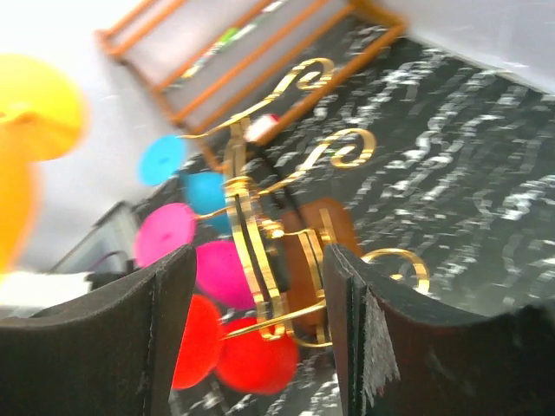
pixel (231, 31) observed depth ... 68.1 cm.
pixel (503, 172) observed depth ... 50.1 cm.
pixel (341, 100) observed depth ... 69.0 cm.
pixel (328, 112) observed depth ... 69.2 cm.
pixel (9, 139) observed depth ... 22.7 cm.
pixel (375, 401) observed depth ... 8.6 cm.
